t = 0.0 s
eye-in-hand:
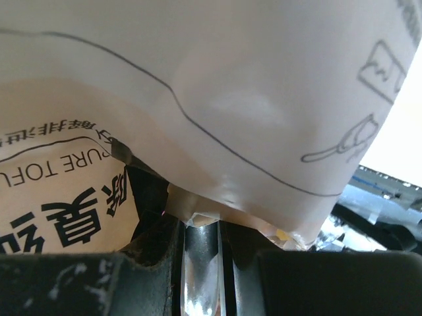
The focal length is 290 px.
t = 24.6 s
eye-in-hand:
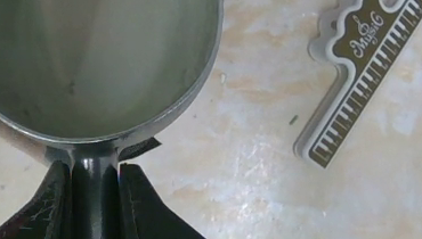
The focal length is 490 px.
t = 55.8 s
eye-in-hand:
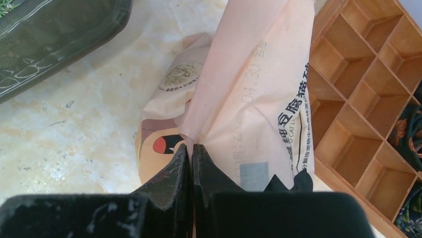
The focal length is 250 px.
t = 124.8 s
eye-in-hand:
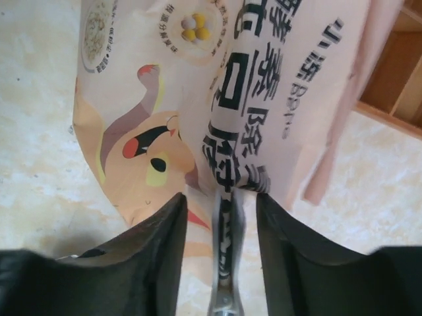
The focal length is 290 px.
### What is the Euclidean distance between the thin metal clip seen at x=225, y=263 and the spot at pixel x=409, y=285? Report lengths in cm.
10.7 cm.

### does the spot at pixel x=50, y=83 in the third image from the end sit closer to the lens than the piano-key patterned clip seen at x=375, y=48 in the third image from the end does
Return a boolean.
True

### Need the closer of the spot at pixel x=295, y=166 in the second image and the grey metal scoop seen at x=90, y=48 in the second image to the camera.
The grey metal scoop seen at x=90, y=48 in the second image.

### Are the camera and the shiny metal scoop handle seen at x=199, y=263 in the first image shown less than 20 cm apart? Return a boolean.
True

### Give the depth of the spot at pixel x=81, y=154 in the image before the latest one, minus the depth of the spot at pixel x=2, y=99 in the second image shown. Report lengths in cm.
13.5 cm.

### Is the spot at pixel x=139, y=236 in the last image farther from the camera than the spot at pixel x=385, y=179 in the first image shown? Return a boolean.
False

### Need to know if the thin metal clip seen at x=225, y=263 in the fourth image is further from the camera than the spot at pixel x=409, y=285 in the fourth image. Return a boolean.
True

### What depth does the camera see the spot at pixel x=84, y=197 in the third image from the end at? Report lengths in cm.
12.3 cm.

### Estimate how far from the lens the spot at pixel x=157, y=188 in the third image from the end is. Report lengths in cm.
28.5 cm.

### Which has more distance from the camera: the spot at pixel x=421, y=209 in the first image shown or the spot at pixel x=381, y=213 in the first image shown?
The spot at pixel x=381, y=213 in the first image shown.

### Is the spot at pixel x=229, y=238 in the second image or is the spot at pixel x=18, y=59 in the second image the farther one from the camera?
The spot at pixel x=229, y=238 in the second image.

